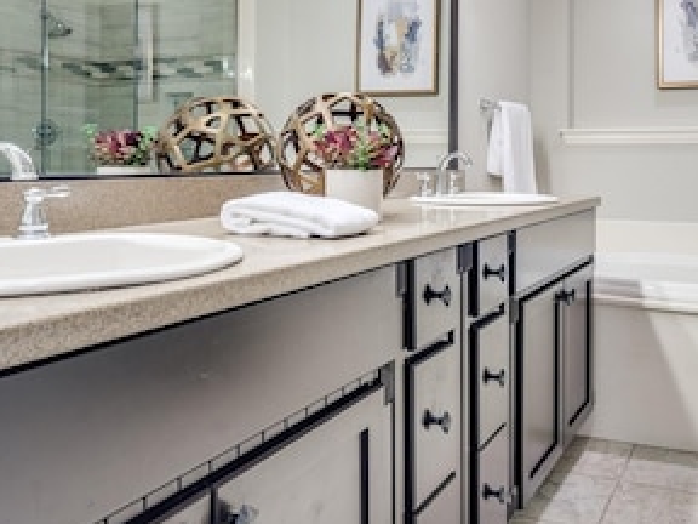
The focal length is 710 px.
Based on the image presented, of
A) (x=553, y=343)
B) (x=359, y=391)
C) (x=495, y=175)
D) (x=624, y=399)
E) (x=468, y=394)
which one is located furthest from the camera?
(x=495, y=175)

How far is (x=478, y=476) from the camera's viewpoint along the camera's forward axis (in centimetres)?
156

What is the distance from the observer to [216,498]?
85 centimetres

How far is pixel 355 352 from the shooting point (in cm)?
108

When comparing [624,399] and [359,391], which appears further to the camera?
[624,399]

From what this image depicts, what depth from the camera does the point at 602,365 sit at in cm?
239

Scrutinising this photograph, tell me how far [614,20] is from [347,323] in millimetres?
2682

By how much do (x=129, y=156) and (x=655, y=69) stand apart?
246 centimetres

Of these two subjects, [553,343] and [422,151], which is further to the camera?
[422,151]

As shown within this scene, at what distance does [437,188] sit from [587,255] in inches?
22.1

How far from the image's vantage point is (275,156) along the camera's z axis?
180 centimetres

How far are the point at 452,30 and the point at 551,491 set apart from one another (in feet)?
5.02

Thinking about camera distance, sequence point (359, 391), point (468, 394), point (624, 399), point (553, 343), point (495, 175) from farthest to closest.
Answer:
point (495, 175) → point (624, 399) → point (553, 343) → point (468, 394) → point (359, 391)

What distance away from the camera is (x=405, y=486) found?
125 cm

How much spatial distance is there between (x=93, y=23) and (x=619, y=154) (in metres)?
2.50

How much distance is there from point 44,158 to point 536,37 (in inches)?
101

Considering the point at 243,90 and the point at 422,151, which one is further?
the point at 422,151

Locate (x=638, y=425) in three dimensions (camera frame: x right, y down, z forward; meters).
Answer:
(0.97, 0.55, 2.35)

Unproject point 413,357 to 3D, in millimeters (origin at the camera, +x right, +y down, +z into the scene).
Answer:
(116, 159, 1248)

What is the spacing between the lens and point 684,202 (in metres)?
3.02

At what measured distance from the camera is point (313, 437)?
100cm

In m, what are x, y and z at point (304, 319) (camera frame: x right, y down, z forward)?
(-0.05, 0.07, 0.96)

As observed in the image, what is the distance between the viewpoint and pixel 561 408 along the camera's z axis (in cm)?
205
